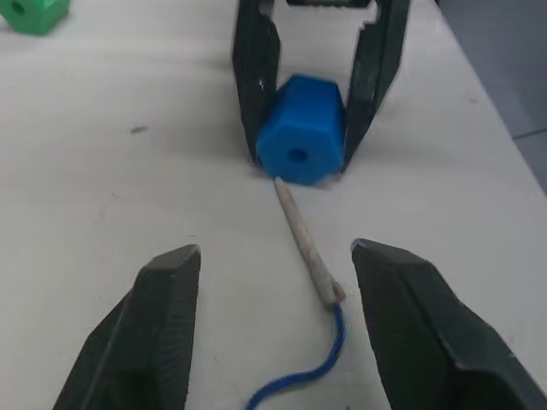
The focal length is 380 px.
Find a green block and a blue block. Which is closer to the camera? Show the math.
Green block: pixel (32, 13), depth ≈ 19.7 cm
Blue block: pixel (299, 141), depth ≈ 12.8 cm
Depths: 12.8 < 19.7
Closer: blue block
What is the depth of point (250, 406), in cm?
9.8
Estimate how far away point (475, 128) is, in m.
0.168
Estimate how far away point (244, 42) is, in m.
0.138
